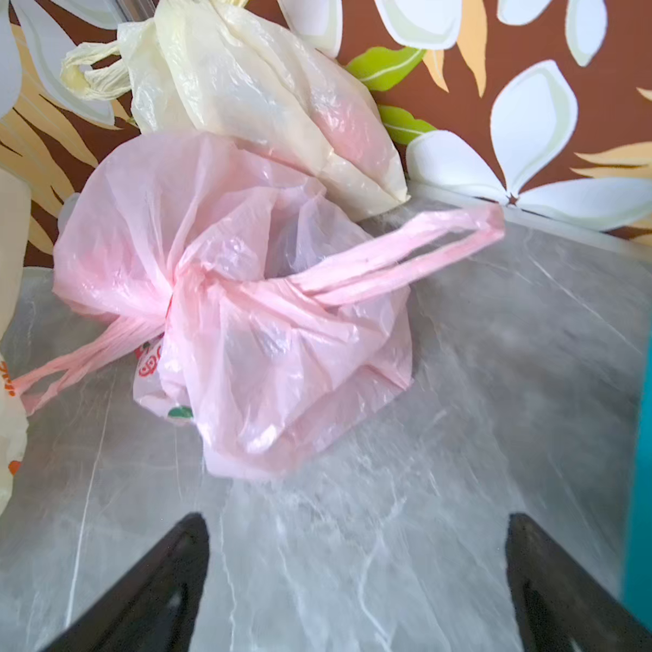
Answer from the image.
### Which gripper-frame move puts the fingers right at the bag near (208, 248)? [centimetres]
The displacement from the fingertips to the bag near (208, 248) in the end-effector frame is 8.7 centimetres to the left, 2.9 centimetres up and 15.0 centimetres forward.

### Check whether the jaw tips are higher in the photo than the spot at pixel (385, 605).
Yes.

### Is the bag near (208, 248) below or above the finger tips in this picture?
In the picture, the bag near (208, 248) is above the finger tips.

